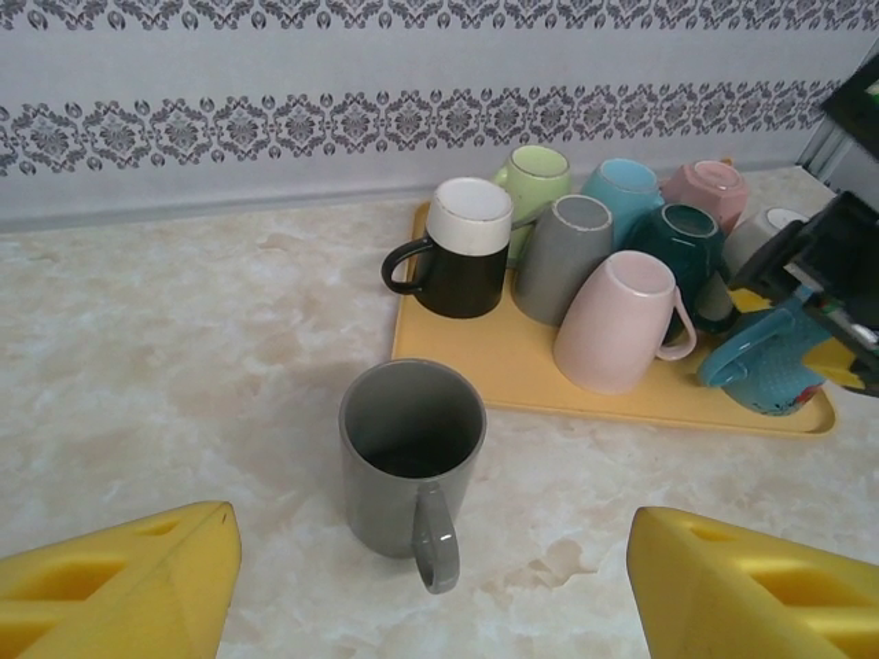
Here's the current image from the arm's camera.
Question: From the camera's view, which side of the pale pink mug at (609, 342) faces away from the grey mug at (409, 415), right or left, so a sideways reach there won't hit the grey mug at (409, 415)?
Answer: Right.

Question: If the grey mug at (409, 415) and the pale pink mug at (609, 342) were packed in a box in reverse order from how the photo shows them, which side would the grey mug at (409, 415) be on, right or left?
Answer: Right.

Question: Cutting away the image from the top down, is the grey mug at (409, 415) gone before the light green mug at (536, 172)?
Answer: No.

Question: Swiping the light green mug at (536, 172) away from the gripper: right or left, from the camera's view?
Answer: Right.

